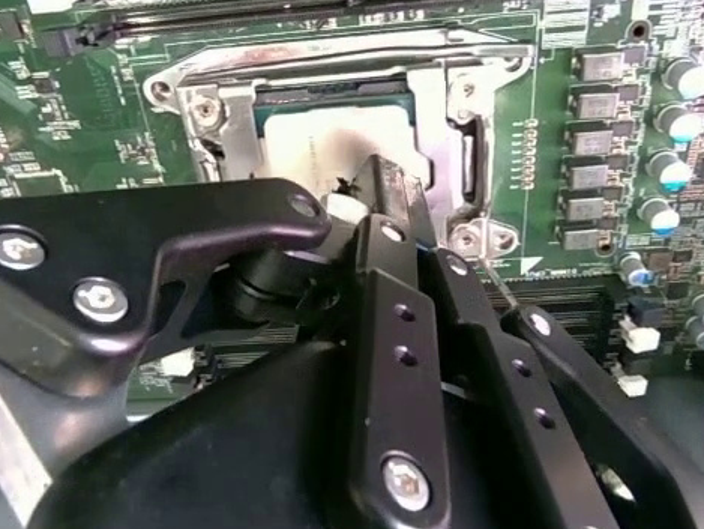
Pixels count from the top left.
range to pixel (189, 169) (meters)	0.17
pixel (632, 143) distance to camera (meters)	0.17
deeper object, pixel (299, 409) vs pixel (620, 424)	pixel (620, 424)
